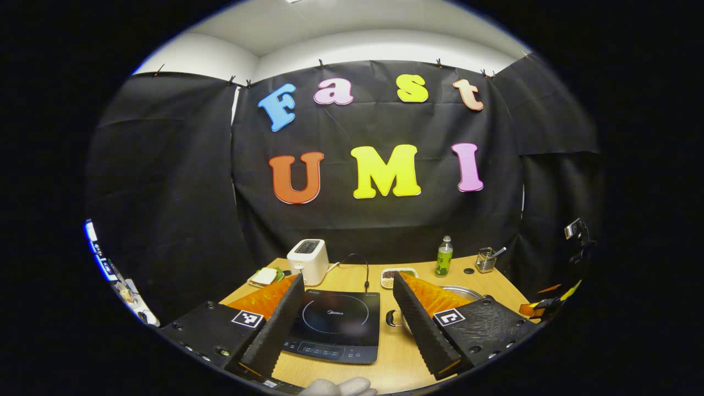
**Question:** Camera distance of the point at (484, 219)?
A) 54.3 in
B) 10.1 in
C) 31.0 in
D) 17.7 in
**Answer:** C

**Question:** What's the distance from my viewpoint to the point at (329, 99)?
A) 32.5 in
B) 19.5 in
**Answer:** A

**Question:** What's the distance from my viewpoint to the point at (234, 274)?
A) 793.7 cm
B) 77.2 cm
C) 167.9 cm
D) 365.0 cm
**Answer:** B

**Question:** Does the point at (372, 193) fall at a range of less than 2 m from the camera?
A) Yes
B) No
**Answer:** A

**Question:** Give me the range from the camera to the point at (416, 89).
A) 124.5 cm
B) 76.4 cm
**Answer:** B

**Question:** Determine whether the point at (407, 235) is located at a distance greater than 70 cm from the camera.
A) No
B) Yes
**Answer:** B

